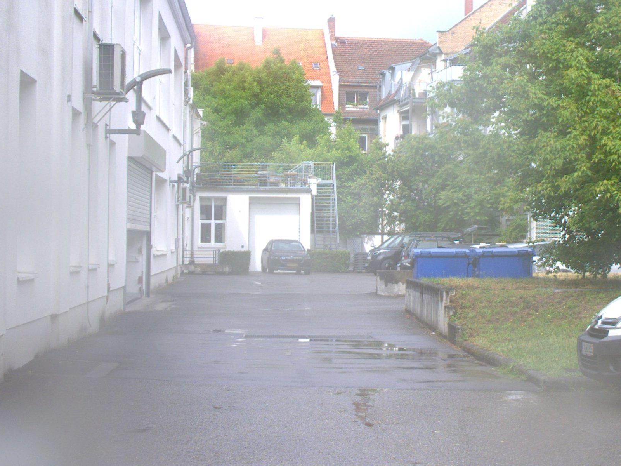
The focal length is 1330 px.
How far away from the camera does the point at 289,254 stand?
56.6 metres

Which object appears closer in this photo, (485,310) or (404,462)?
(404,462)

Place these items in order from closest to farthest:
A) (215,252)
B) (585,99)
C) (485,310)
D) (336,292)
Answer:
(585,99) → (485,310) → (336,292) → (215,252)

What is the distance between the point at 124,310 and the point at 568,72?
943 cm

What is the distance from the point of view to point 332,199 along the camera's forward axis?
74495 millimetres

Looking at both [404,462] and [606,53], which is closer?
[404,462]

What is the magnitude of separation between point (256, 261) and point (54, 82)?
37.6 m

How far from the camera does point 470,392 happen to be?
1325 cm

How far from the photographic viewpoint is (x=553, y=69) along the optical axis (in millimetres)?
25046

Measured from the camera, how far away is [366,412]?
1138cm

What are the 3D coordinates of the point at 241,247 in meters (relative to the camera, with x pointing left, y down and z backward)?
(2.78, 0.58, -53.66)

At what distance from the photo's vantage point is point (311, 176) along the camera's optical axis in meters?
75.1

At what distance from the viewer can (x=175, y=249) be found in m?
38.5

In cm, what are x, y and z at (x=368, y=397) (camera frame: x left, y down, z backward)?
(-55, 156, -1272)

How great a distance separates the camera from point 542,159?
2258 cm

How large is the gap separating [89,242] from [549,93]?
25.7 ft

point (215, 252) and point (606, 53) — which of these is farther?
point (215, 252)

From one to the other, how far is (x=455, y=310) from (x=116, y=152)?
6.25 meters

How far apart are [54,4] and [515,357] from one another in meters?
7.04

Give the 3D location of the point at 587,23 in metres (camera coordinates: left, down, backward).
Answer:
(-4.83, -3.62, -23.14)

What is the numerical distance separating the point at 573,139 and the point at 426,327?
5403 millimetres

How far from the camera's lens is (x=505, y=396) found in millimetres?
13054

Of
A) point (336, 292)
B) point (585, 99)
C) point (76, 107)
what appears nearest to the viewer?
point (76, 107)
